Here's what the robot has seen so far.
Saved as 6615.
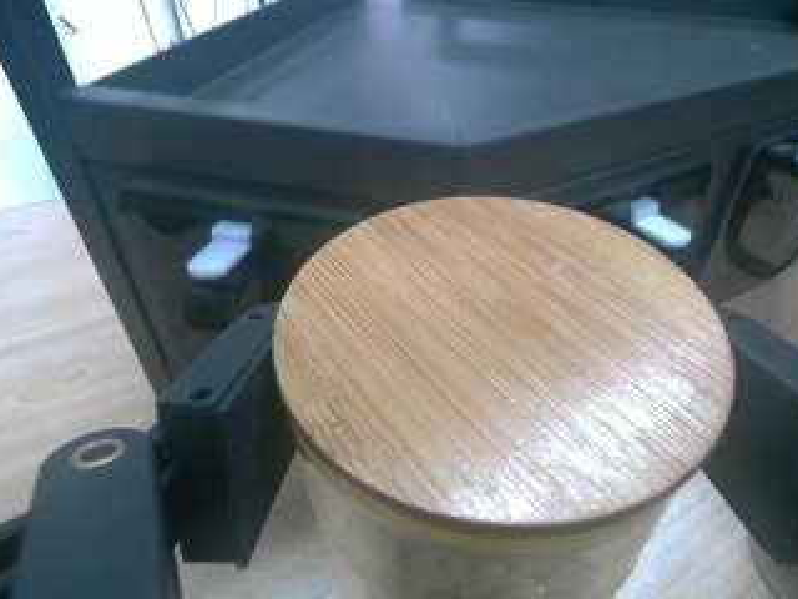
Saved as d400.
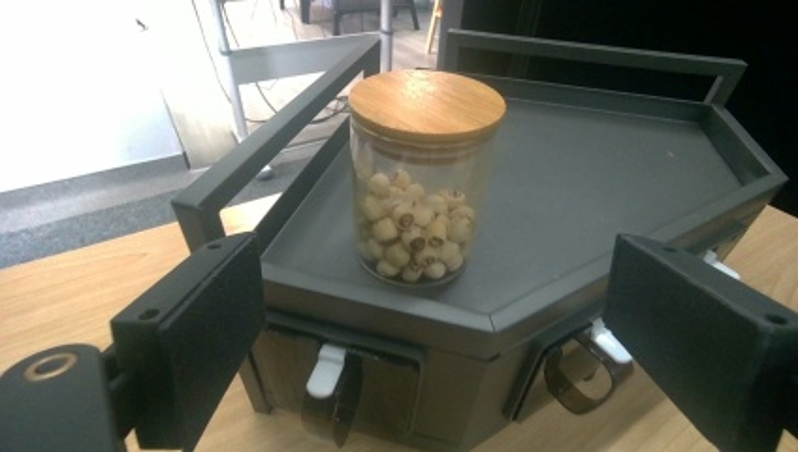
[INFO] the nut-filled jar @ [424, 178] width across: 55 millimetres.
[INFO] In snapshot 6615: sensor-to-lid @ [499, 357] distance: 71 millimetres.
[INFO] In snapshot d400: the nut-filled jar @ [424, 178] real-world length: 93 millimetres.
